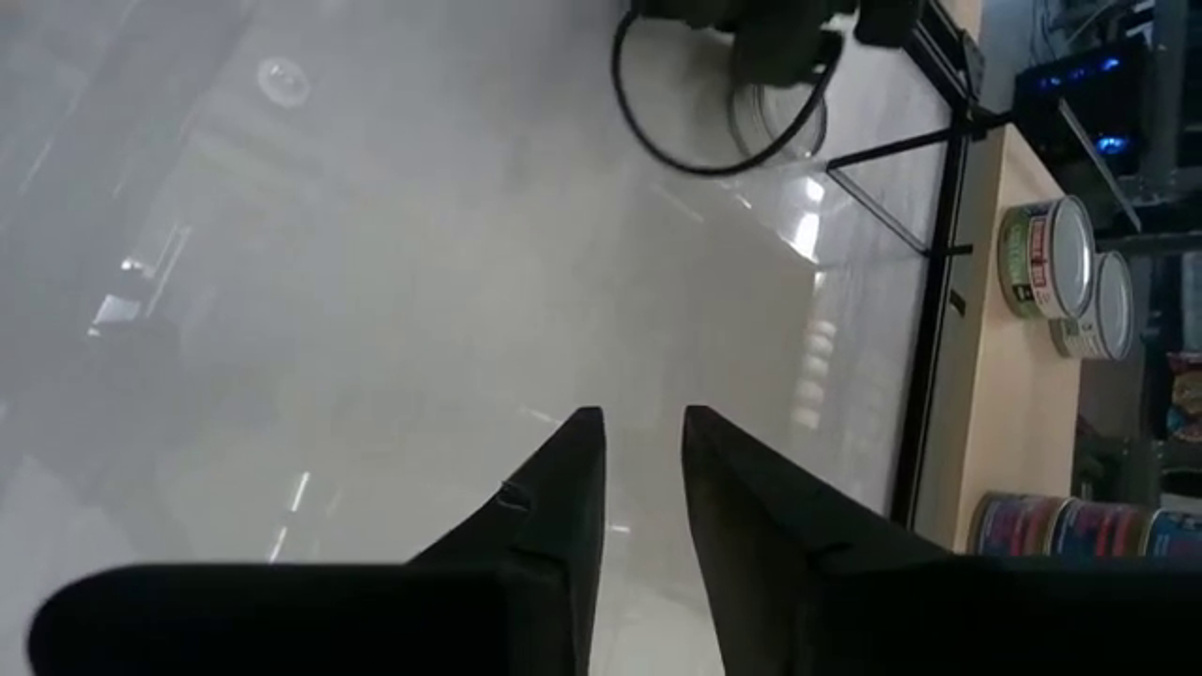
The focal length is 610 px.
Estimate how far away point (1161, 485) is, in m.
2.402
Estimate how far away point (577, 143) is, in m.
0.399
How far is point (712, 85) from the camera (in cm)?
47.9
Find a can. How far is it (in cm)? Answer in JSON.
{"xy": [1045, 237], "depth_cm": 40.3}
